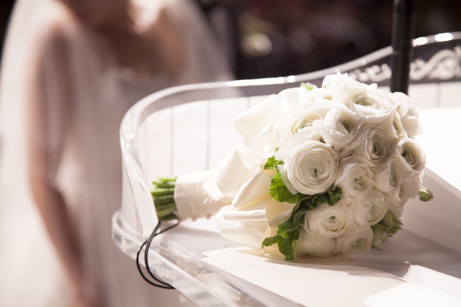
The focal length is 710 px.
What is the true 3D distance from point (319, 163) to the black cord at (146, 259) in cm?
19.1 centimetres

Depth estimate for point (192, 215), please. (Unit: cm)
80.6 centimetres

So how far is point (192, 215) from point (253, 149) in cm?
12.0 centimetres

the depth at the black cord at (146, 259) in cm?
68.6 centimetres

